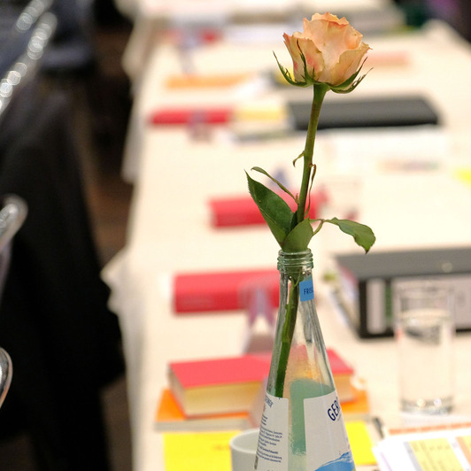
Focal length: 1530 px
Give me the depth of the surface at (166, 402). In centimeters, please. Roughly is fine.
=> About 157 cm
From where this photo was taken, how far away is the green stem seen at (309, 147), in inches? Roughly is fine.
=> About 47 in
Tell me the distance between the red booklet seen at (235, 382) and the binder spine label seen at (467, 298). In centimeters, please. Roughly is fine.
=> About 33 cm
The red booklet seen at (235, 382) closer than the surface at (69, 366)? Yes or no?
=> Yes
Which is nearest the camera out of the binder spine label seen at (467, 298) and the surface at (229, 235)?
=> The binder spine label seen at (467, 298)
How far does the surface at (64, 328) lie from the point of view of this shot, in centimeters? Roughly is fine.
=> About 227 cm
